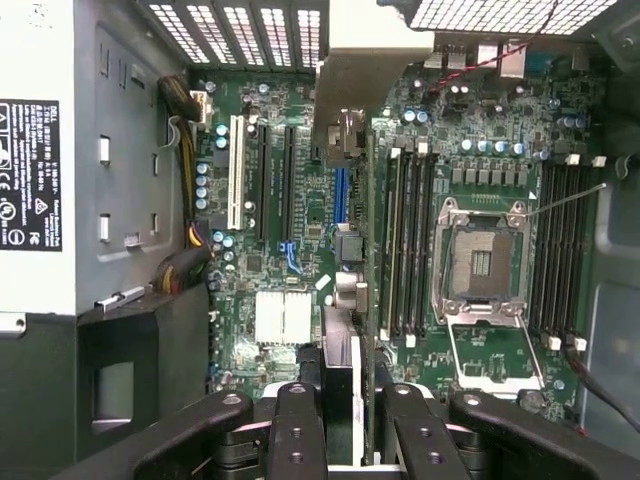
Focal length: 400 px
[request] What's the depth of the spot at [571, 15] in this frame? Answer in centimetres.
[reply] 24.3 centimetres.
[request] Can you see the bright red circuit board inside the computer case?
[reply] The large circuit board inside the case is green, not bright red.
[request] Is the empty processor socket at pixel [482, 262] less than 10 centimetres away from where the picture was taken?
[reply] No.
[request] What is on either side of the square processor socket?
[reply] There are long, dark memory slots on both the left and right of the socket.
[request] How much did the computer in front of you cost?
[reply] I can't tell what the computer cost from this photo.
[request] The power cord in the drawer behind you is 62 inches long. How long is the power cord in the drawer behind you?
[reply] 62 inches
